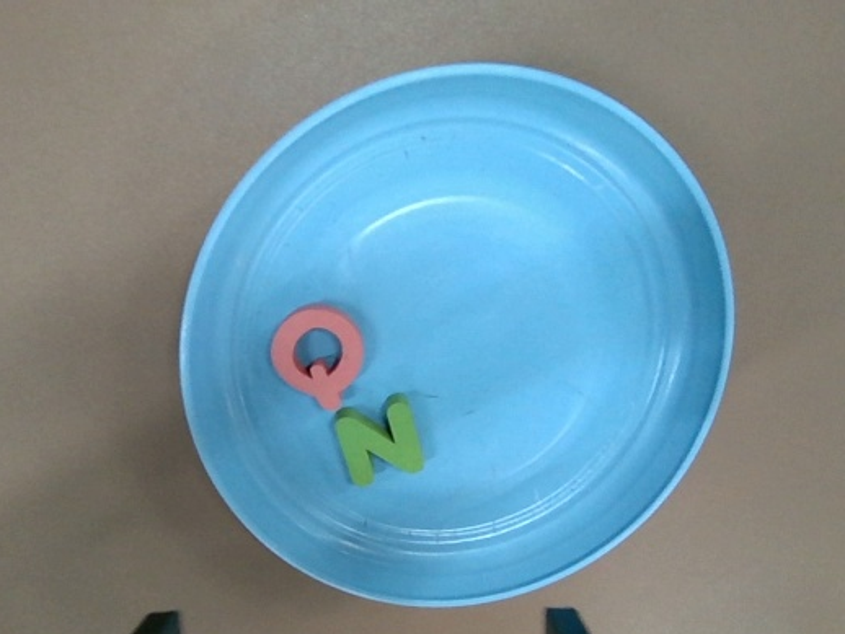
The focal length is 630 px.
For the blue plate, the width is 191 millimeters.
In this image, the depth of the blue plate is roughly 233 millimeters.
